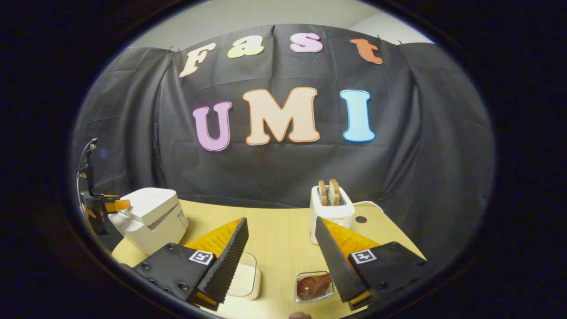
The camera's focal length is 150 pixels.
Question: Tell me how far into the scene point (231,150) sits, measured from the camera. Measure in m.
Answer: About 0.732 meters

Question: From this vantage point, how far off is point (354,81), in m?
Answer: About 0.597 meters

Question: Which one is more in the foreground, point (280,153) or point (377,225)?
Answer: Point (377,225)

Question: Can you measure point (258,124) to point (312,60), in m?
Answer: About 0.523 meters

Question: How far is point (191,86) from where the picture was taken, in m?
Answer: About 0.646 meters

